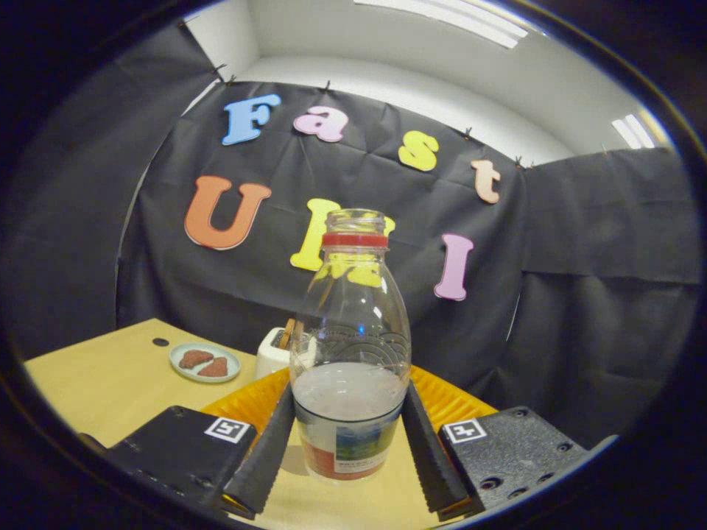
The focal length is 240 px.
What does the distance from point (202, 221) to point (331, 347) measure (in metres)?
0.908

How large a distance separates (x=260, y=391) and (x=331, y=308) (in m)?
0.064

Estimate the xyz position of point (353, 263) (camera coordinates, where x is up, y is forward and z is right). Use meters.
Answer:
(0.001, 0.105, 0.000)

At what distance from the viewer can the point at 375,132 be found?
3.057ft

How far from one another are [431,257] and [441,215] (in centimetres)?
21.7

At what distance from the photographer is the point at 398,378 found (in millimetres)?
98

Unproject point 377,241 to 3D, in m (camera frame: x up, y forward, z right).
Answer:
(0.012, 0.105, 0.011)

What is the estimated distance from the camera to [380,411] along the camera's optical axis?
3.57 inches

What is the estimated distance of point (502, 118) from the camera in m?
1.146

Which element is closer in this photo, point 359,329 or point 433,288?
point 359,329

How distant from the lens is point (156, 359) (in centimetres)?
44.3

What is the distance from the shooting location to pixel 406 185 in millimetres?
940

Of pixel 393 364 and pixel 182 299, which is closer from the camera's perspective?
pixel 393 364

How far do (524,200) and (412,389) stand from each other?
1.395 metres

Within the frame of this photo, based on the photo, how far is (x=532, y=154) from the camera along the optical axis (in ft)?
3.794

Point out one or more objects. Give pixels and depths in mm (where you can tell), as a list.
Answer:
- wooden table [114,379]
- small green dish [205,362]: 527 mm
- orange-yellow ridged plate [442,401]: 90 mm
- white container [272,352]: 475 mm
- clear bottle [350,346]

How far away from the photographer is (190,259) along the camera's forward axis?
0.753m
